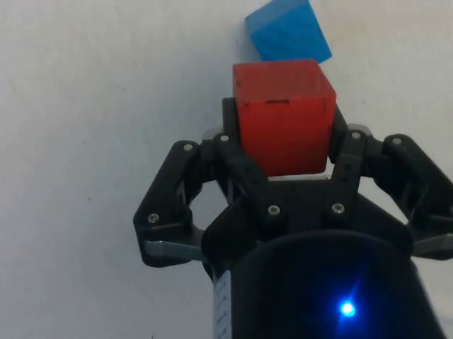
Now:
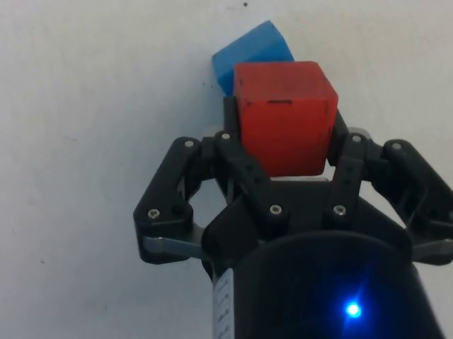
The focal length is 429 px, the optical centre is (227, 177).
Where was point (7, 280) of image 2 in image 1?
[56, 213]
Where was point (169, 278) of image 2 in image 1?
[195, 221]
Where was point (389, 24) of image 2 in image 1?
out of view
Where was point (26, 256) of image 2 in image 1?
[74, 192]
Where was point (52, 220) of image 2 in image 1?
[98, 161]
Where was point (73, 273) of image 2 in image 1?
[112, 211]
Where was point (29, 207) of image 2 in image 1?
[79, 148]
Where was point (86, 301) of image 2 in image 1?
[122, 237]
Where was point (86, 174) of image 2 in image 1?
[130, 121]
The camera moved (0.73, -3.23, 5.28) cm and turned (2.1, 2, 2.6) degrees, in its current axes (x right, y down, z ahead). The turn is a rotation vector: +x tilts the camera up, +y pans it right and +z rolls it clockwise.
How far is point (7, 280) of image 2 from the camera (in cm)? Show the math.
Match in image 1: (56, 213)
Lens distortion: small
With the camera's turn undone = (56, 213) rotated by (-2.1, -2, -2.6) degrees = (40, 238)
Shift in y = 238 − 280 = -42 px
Pixels from centre = 238 − 177 = 61 px
Depth = (focal length × move down − pixels from centre × move ahead) / shift = (429 × (-3.23) − 61 × 5.28) / (-42) = (-1385.67 − 322.08) / (-42) = -1707.75 / (-42) = 40.7 cm
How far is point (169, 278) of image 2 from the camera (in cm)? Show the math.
Match in image 1: (195, 221)
Lens distortion: small
With the camera's turn undone = (195, 221) rotated by (-2.1, -2, -2.6) degrees = (182, 239)
Shift in y = 239 − 278 = -39 px
Pixels from centre = 239 − 177 = 62 px
Depth = (focal length × move down − pixels from centre × move ahead) / shift = (429 × (-3.23) − 62 × 5.28) / (-39) = (-1385.67 − 327.36) / (-39) = -1713.03 / (-39) = 43.9 cm
